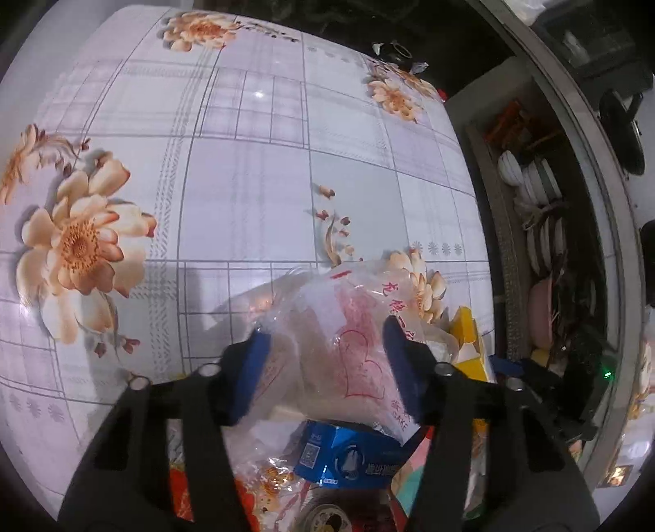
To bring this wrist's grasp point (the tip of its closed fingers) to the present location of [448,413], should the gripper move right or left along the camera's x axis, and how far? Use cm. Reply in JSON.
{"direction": "right", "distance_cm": 3.3}

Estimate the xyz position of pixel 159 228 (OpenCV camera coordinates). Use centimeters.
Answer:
(-11.2, -2.1, 13.8)

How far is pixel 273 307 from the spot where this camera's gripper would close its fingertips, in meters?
0.05

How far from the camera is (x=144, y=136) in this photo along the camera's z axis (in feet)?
0.45

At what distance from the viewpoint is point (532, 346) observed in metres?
0.60

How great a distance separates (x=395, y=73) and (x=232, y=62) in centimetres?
26.3

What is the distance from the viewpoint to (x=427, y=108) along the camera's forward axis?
32.4cm

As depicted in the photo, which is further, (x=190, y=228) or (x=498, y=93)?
(x=498, y=93)

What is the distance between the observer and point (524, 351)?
571mm

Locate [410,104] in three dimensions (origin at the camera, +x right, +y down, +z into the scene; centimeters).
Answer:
(11.9, -22.8, 30.1)

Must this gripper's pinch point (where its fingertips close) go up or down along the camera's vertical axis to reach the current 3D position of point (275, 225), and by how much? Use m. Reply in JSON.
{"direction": "up", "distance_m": 0.060}

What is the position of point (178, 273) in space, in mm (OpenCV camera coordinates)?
(-96, 8, 141)

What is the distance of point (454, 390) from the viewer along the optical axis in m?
0.06

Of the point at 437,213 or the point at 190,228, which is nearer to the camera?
the point at 190,228

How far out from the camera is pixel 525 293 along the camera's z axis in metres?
0.61

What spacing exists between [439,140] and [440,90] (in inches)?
22.90

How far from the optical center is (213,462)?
0.04 m

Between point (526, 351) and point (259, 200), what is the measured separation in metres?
0.86

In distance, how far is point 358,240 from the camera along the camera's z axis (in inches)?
8.25

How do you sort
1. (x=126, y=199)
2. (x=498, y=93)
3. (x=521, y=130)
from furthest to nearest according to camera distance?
1. (x=521, y=130)
2. (x=498, y=93)
3. (x=126, y=199)

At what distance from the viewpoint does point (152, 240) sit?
135mm

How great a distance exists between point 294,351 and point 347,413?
54 millimetres

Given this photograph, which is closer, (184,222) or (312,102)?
(184,222)

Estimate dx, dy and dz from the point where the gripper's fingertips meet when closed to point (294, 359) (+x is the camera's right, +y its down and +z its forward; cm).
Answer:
(-2.1, 2.7, 1.6)

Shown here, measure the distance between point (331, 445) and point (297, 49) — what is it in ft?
1.30

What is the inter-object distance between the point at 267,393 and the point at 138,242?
132mm

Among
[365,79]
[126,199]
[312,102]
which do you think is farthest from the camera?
[365,79]
